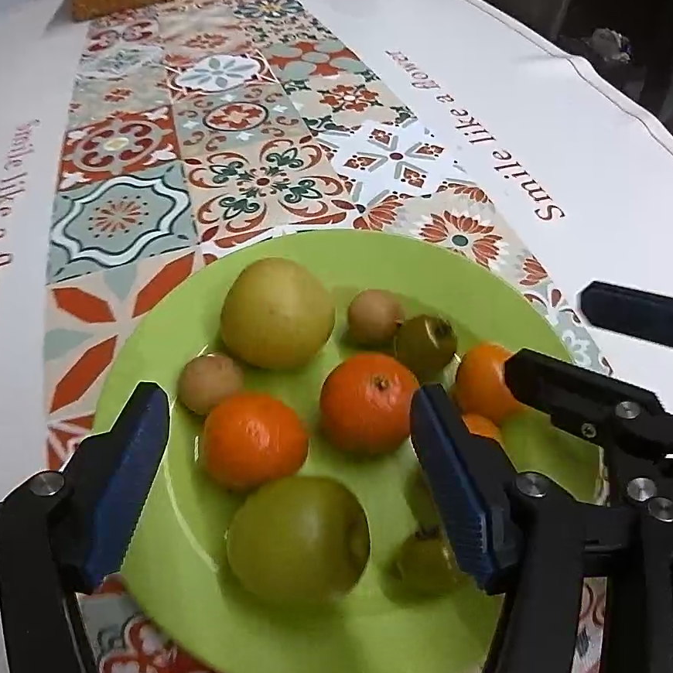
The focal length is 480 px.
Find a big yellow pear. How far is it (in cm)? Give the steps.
Position in the image: (278, 313)
Edge pixels: (252, 366), (302, 266)
Span in the image = √((302 - 252)² + (366 - 266)²) = 112 px
Real span ≈ 4.8 cm
Depth = focal length · real span / span in the image = 480 · 4.8 / 112 = 20.6 cm
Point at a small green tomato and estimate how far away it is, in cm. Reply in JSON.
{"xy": [425, 343], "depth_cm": 19.0}
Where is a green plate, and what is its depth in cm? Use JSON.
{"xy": [172, 565], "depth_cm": 14.9}
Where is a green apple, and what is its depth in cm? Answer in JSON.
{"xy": [299, 540], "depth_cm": 12.7}
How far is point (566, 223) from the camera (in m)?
0.284
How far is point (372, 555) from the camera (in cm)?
16.0
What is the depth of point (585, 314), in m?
0.160
